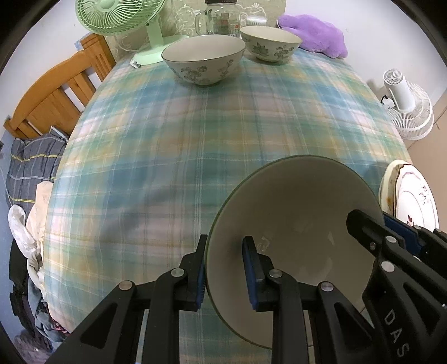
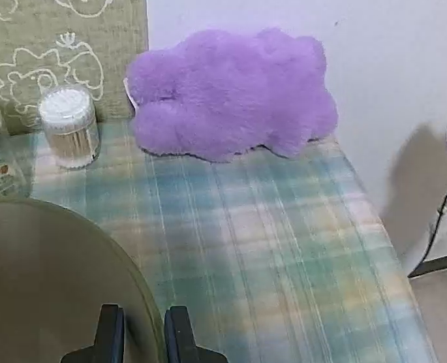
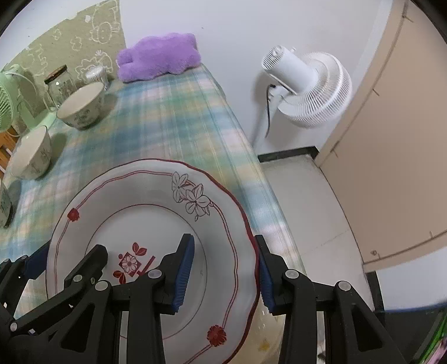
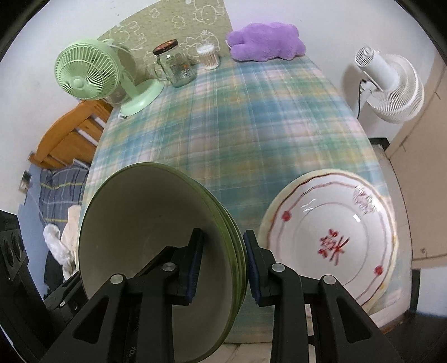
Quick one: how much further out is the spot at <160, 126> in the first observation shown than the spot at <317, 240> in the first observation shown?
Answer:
About 3.5 in.
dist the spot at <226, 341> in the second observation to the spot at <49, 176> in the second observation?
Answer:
Roughly 10.0 in.
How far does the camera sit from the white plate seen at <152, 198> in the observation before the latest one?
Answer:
5.3 in.
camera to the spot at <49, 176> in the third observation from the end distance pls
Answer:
Depth: 15.8 in.
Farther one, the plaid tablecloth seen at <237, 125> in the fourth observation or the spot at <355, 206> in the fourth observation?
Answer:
Farther: the plaid tablecloth seen at <237, 125> in the fourth observation
